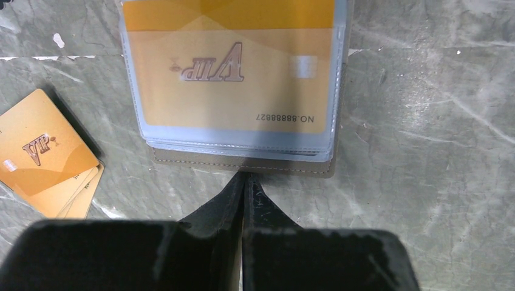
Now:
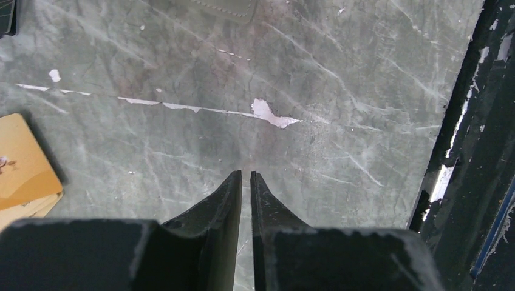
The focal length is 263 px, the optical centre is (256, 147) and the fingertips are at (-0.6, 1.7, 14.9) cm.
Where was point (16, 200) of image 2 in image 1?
[68, 174]
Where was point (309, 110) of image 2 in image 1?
[374, 29]
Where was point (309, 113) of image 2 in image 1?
[374, 35]
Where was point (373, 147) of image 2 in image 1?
[504, 79]
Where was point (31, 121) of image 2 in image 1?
[56, 95]
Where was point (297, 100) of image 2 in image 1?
[353, 16]
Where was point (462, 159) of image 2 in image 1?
out of view
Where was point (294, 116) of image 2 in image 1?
[349, 45]
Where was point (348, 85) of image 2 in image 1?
out of view
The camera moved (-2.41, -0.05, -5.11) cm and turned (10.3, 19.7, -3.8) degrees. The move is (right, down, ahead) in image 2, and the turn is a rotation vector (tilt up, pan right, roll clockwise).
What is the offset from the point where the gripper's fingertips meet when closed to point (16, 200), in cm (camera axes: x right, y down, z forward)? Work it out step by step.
In image 1: (68, 174)
Lens distortion: small
With the camera's turn undone = (68, 174) rotated by (-10.3, -19.7, 3.8) degrees = (-142, 224)
Parallax in x = -142 - 16 = -158 px
Pixels from centre = -142 - 256 = -398 px
Depth = (focal length × move right - pixels from centre × move ahead) / parallax = (263 × (-2.41) - (-398) × (-5.11)) / (-158) = (-633.83 - 2033.78) / (-158) = -2667.61 / (-158) = 16.9 cm
Right of the camera ≈ -15.7 cm
Down from the camera ≈ 3.5 cm
From the fingertips = (right, down, depth) - fingertips = (-15.7, 3.5, 16.9) - (-0.6, 1.7, 14.9) = (-15.1, 1.8, 2.0) cm
Between the fingers? no
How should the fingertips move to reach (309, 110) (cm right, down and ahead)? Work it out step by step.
In image 1: (374, 29)
Lens distortion: small
With the camera's turn undone = (374, 29) rotated by (-10.3, -19.7, 3.8) degrees = (278, 94)
Parallax in x = 278 - 309 = -31 px
Pixels from centre = 278 - 256 = 22 px
Depth = (focal length × move right - pixels from centre × move ahead) / parallax = (263 × (-2.41) - 22 × (-5.11)) / (-31) = (-633.83 - (-112.42)) / (-31) = -521.41 / (-31) = 16.8 cm
Right of the camera = (x - centre x) × depth / focal length = (309 - 256) × 16.8 / 263 = 3.4 cm
Down from the camera = (y - centre y) × depth / focal length = (110 - 147) × 16.8 / 263 = -2.4 cm
From the fingertips = (right, down, depth) - fingertips = (3.4, -2.4, 16.8) - (-0.6, 1.7, 14.9) = (4.0, -4.1, 1.9) cm
Between the fingers? no
